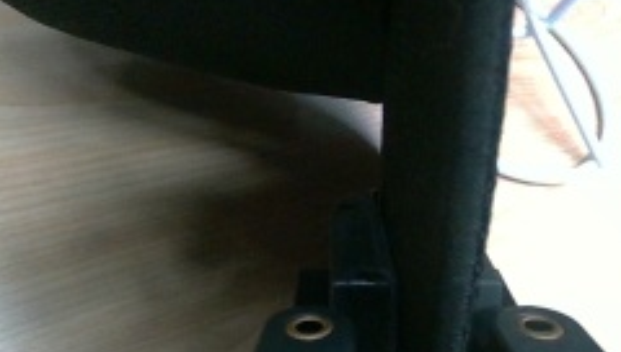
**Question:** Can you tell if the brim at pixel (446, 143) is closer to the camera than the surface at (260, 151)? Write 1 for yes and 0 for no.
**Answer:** 1

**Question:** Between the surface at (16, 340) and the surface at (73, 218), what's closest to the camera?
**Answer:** the surface at (16, 340)

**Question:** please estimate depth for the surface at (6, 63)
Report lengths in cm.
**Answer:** ~19.1 cm

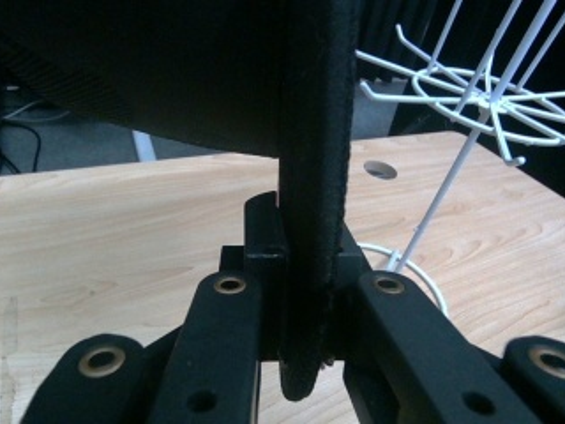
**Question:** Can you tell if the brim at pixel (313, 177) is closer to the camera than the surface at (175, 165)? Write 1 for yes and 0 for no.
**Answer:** 1

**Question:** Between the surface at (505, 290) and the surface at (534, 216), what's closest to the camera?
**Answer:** the surface at (505, 290)

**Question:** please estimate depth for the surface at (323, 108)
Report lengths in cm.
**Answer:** ~6.4 cm

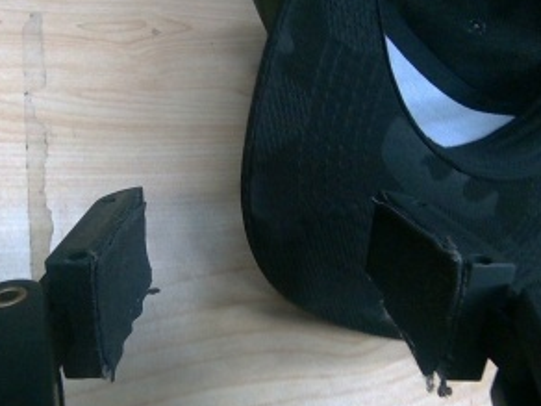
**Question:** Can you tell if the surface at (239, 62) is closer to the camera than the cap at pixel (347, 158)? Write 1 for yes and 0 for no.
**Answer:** 0

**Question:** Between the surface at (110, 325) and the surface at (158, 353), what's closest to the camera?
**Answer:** the surface at (110, 325)

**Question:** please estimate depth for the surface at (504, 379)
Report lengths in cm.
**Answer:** ~7.1 cm

